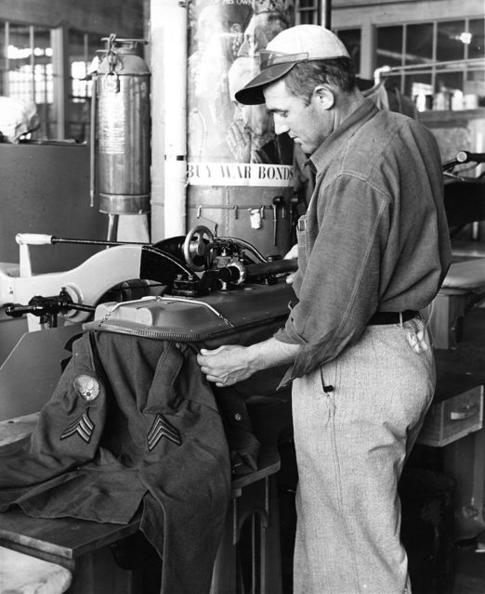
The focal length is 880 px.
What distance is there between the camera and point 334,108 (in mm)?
2004

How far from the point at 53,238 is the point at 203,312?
1.11 metres

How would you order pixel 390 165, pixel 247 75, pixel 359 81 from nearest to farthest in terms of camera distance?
pixel 390 165 < pixel 247 75 < pixel 359 81

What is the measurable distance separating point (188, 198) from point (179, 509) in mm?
1996

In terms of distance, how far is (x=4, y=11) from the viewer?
10383 millimetres

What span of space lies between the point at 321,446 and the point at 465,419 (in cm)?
129

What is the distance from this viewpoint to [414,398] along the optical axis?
209cm

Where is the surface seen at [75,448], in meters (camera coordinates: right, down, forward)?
(-0.39, 0.36, 2.07)

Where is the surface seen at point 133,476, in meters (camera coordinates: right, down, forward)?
(-0.25, 0.41, 2.01)

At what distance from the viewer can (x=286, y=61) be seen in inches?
77.9

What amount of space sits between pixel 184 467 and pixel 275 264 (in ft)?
3.08

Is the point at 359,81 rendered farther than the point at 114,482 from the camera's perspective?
Yes

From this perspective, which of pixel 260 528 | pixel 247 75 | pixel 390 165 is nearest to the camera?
pixel 390 165

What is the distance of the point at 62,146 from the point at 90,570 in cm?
255

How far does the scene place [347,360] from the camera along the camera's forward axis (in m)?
2.08

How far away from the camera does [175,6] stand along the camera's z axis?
3.56 metres

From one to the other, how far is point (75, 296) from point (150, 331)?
100cm

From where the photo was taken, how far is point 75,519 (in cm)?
191

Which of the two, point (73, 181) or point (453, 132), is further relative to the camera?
point (453, 132)

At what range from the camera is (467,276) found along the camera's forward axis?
12.6ft

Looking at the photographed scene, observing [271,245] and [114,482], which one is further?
[271,245]

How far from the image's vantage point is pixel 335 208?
188 cm

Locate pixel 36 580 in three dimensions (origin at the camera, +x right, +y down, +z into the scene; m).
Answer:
(-0.41, 0.56, 1.73)
